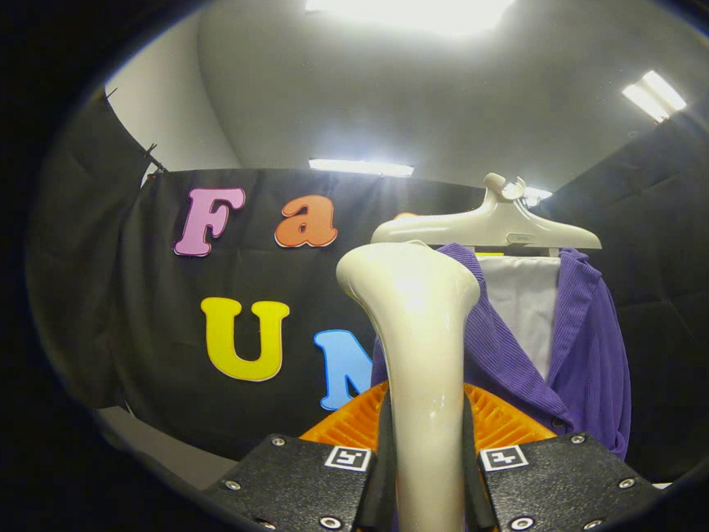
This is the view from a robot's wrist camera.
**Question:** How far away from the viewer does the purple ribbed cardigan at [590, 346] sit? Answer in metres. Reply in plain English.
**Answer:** The purple ribbed cardigan at [590, 346] sits 0.229 m from the camera.

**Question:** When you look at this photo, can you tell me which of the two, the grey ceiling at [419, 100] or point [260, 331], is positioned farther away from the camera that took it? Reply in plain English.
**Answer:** Of the grey ceiling at [419, 100] and point [260, 331], the more remote from the camera is the grey ceiling at [419, 100].

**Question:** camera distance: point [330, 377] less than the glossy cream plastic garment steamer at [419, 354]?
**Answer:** no

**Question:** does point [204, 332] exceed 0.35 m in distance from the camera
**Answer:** yes

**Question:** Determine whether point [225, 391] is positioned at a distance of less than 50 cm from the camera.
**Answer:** no

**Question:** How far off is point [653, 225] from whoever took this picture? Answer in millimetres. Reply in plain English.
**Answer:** The distance from the camera to point [653, 225] is 382 mm.

